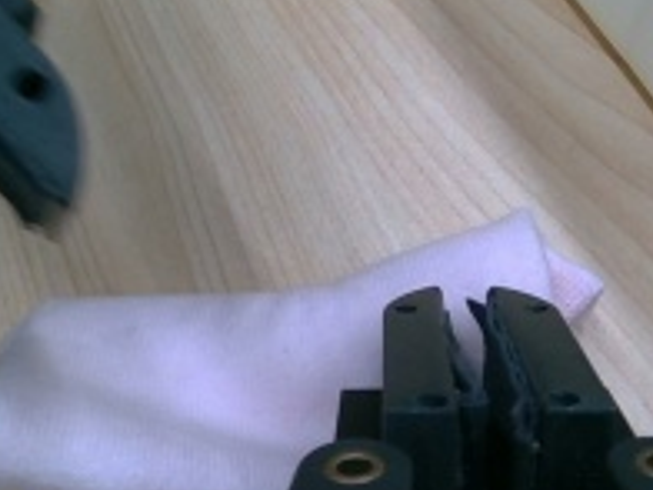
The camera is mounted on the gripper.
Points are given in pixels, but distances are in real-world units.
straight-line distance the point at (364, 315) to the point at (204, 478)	30 millimeters
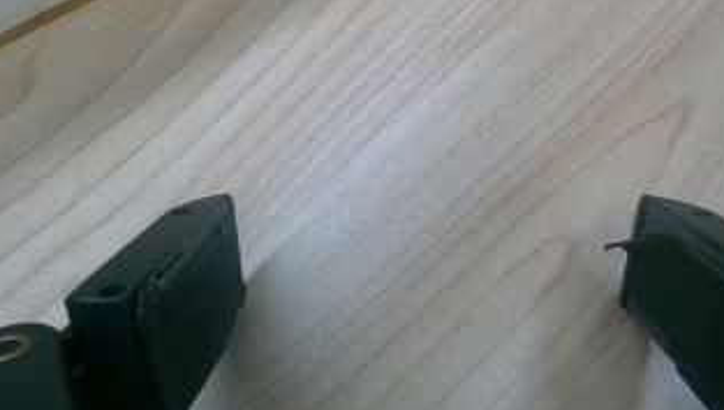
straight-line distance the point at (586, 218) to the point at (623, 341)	27 millimeters
